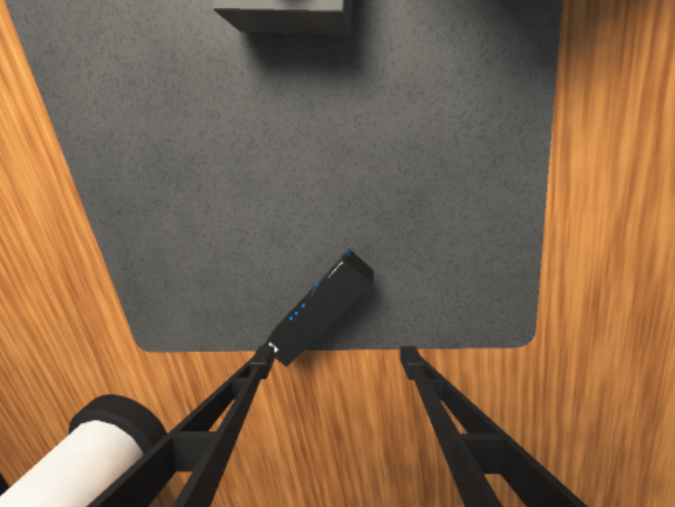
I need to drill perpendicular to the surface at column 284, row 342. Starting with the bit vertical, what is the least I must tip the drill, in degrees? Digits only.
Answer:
0
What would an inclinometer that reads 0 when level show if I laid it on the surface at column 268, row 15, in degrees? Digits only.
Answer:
88
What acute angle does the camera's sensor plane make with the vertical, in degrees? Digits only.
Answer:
69
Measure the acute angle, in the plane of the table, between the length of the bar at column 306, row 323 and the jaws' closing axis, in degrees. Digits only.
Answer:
50
